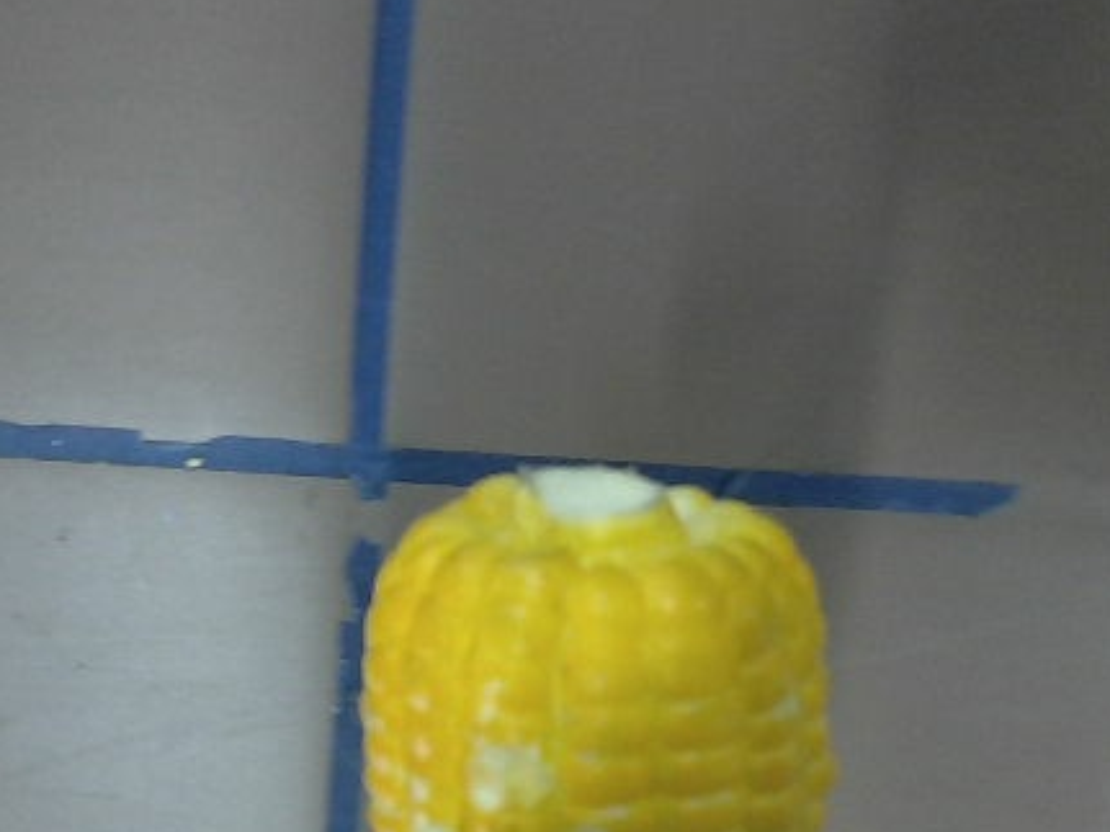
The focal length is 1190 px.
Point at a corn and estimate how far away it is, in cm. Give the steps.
Pixel: (601, 768)
Endpoints: (372, 820), (820, 820)
Apparent span = 820 - 372 = 448 px
Actual span ~ 4.6 cm
Depth = focal length * actual span / apparent span = 1190 * 4.6 / 448 = 12.2 cm
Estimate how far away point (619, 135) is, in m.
0.315
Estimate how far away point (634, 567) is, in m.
0.120
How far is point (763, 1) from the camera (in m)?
0.308
